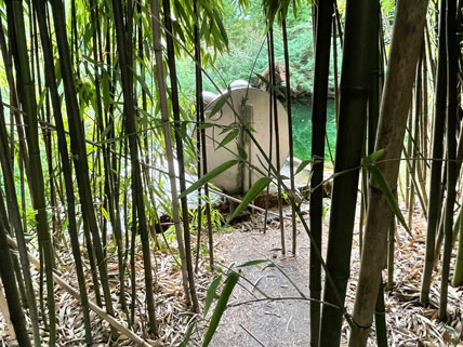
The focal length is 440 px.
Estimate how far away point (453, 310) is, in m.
2.410
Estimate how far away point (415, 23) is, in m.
1.116
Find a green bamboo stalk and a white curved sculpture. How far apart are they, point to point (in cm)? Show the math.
Green bamboo stalk: pixel (26, 71), depth ~ 176.4 cm
White curved sculpture: pixel (239, 136), depth ~ 433.5 cm
Gap in the image plane ~ 91.6 cm
Depth gap = 433.5 - 176.4 = 257.1 cm
Total distance = sqrt(gap in the image plane**2 + depth gap**2) = sqrt(91.6**2 + 257.1**2) = 272.9 cm
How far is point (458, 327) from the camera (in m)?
2.320
